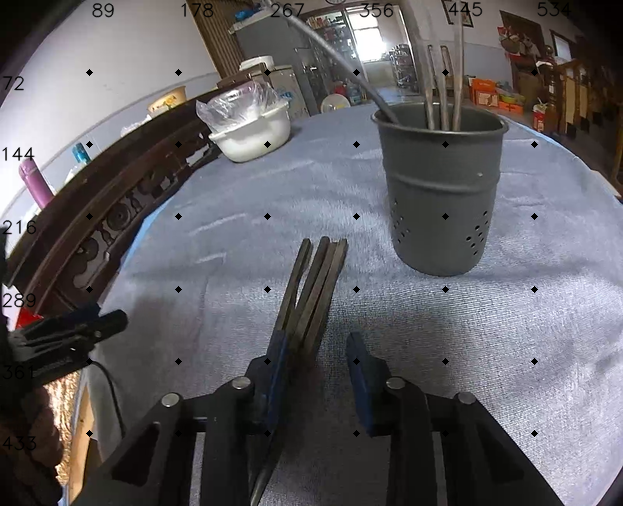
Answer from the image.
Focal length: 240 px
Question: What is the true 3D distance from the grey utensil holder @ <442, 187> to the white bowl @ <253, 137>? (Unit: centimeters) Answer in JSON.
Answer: {"value_cm": 39.6}

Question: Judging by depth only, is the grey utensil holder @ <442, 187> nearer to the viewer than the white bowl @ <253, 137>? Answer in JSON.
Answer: {"value": true}

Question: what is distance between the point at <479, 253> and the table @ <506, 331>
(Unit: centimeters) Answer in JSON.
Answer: {"value_cm": 5.4}

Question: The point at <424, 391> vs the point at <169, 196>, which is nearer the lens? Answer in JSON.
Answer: {"value": "point at <424, 391>"}

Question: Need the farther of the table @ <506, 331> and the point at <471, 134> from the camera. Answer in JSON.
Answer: {"value": "table @ <506, 331>"}

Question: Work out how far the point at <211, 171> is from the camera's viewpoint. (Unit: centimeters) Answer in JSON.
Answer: {"value_cm": 46.2}

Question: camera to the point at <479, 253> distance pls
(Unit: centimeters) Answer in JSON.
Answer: {"value_cm": 13.0}

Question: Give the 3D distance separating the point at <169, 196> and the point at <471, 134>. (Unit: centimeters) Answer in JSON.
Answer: {"value_cm": 59.4}

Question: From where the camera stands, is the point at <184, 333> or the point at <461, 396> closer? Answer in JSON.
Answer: {"value": "point at <461, 396>"}

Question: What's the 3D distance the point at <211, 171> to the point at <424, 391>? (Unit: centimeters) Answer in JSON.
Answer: {"value_cm": 54.2}

